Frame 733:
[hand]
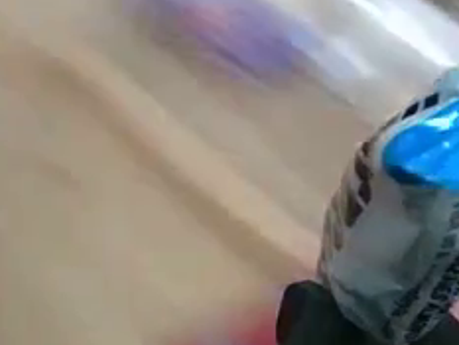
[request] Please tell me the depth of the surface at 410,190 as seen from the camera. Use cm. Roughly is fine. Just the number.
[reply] 7
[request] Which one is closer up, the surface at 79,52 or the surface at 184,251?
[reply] surface at 184,251
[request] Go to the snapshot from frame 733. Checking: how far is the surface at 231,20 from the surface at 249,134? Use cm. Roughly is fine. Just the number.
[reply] 9
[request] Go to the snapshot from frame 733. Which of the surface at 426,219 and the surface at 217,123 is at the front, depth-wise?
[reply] surface at 426,219
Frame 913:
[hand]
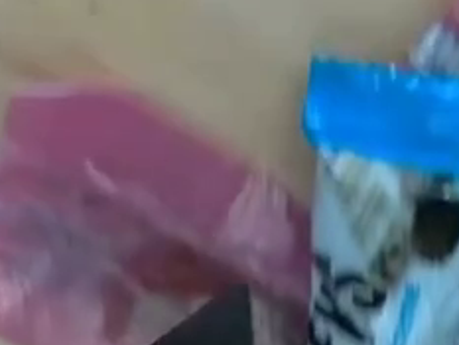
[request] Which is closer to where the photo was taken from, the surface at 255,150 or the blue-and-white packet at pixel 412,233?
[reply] blue-and-white packet at pixel 412,233
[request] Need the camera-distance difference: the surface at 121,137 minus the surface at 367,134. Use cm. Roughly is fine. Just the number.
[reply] 3
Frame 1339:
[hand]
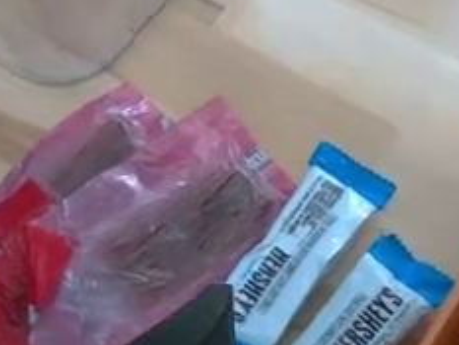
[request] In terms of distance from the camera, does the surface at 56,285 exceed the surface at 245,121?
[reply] no
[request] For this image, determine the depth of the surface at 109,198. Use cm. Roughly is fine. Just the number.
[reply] 25
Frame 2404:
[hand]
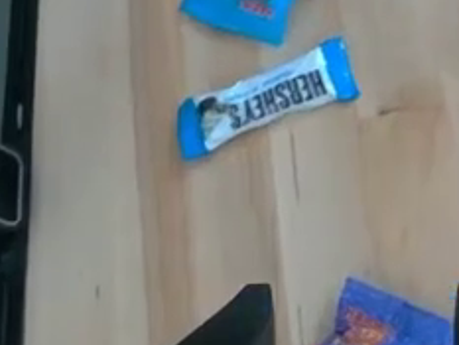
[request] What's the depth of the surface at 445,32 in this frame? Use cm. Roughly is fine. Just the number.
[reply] 31
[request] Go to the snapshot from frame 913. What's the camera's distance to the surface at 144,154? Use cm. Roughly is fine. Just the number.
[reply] 11
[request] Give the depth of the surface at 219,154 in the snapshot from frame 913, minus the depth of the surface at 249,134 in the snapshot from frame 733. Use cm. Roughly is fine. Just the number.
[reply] -23
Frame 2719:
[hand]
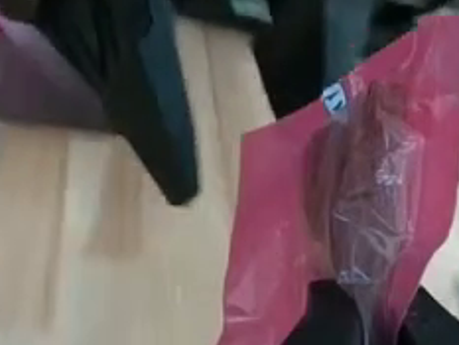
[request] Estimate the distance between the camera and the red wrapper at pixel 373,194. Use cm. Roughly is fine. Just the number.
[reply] 10
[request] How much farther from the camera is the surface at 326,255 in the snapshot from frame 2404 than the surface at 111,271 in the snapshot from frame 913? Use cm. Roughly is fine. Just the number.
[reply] 17
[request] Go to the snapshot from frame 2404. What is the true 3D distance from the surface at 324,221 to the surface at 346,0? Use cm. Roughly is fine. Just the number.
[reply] 12
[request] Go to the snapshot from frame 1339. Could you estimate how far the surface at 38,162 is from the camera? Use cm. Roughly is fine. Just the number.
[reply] 27
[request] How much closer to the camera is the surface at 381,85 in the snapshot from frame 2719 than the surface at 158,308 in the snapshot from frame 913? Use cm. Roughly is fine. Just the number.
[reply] 2
